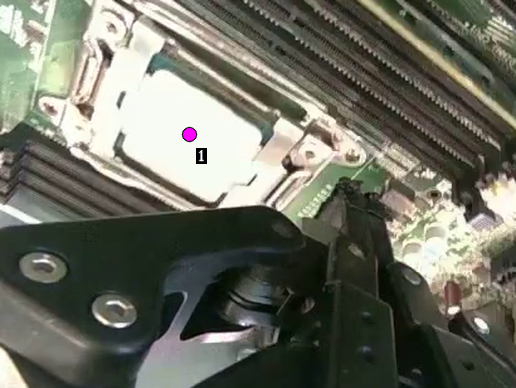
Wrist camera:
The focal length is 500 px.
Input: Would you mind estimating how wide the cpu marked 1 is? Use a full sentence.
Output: The physical width of the cpu marked 1 comes out to 4.4 centimetres.
